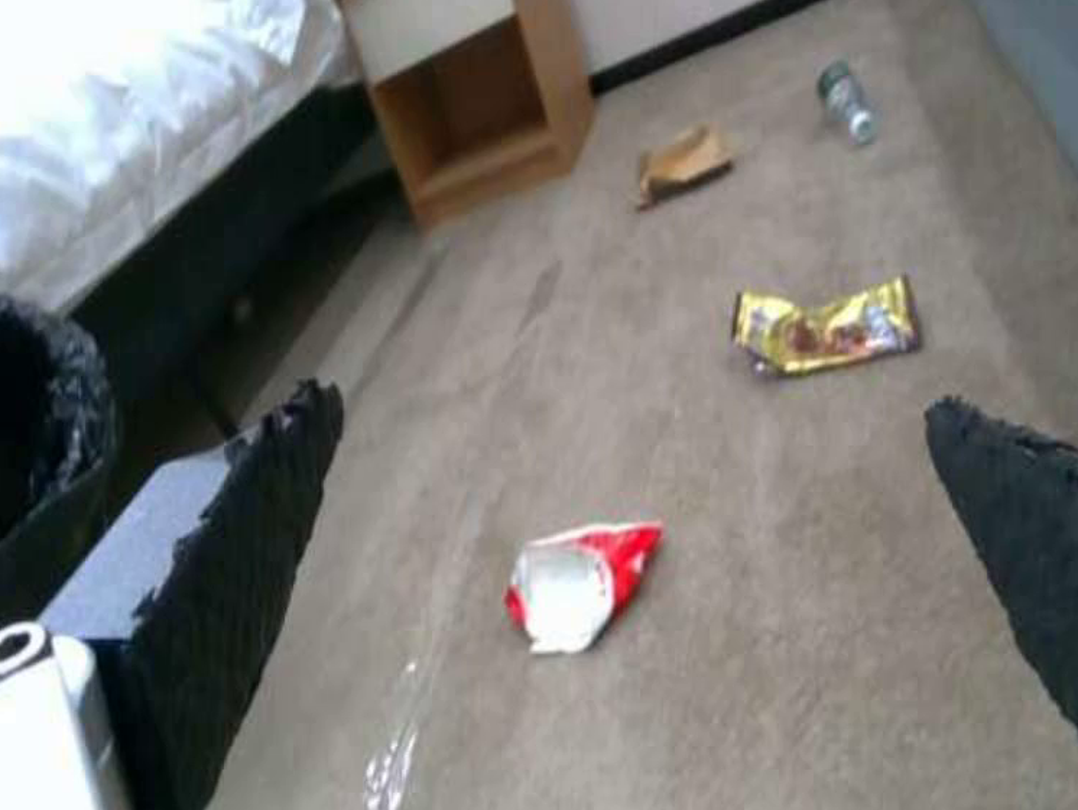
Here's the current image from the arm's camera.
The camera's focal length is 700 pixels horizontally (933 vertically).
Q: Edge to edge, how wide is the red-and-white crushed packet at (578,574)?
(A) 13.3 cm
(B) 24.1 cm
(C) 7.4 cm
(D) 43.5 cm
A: (A)
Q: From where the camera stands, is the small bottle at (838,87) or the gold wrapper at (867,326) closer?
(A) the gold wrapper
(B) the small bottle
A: (A)
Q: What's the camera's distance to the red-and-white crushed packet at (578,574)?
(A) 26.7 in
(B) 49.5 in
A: (A)
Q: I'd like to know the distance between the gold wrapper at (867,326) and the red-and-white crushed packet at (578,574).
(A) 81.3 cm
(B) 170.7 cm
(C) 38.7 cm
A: (C)
